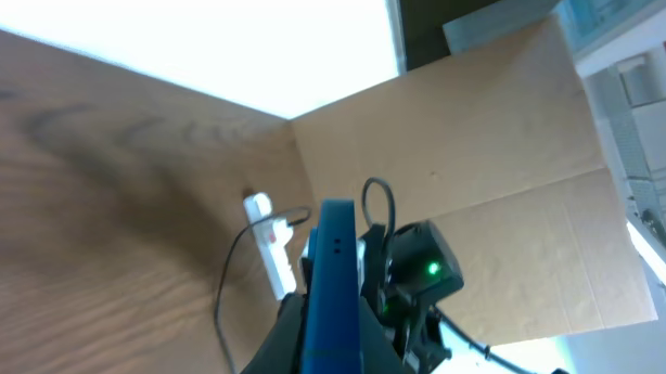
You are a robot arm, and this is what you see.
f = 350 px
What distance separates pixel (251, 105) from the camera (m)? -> about 0.843m
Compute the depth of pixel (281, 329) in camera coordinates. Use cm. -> about 7.2cm
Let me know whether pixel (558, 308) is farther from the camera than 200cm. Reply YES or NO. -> NO
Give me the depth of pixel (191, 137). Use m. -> about 0.581m
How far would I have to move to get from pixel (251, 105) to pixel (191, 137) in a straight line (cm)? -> about 28.7cm
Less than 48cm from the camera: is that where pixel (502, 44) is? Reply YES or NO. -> NO
